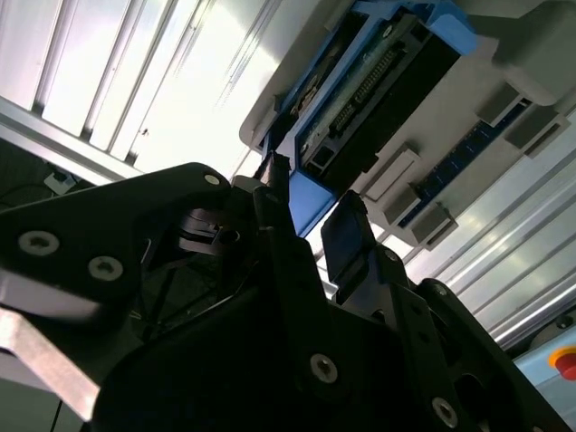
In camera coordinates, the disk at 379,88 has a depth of 5 in.
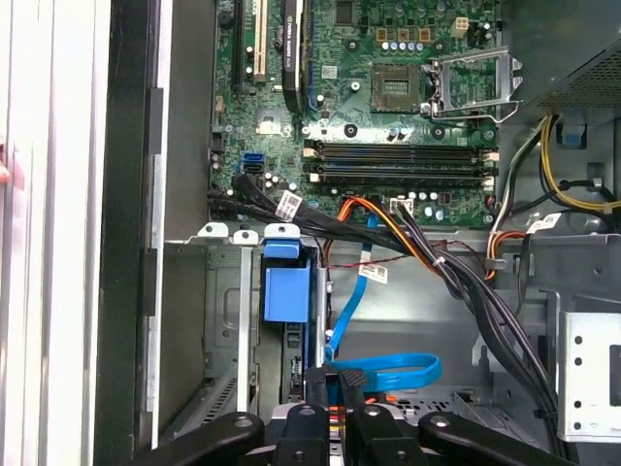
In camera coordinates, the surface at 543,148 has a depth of 12 in.
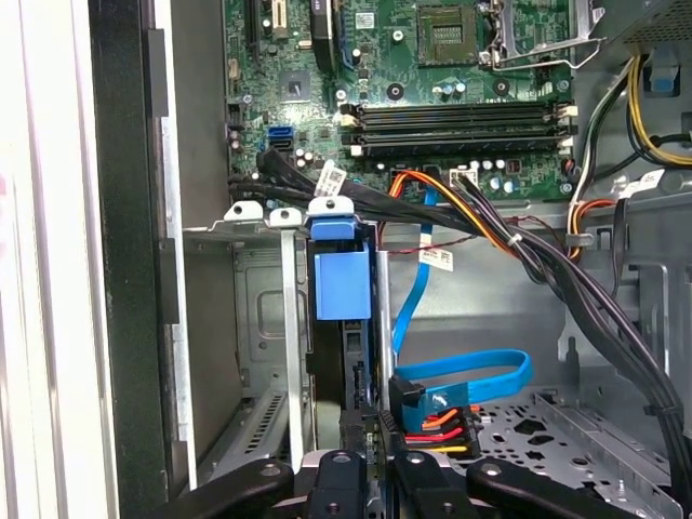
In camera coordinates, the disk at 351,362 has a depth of 7 in.
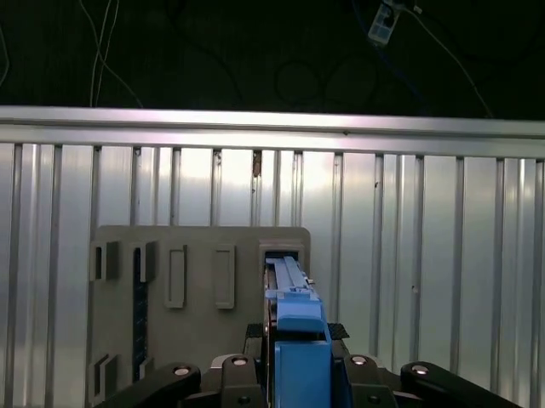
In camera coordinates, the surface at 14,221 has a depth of 13 in.
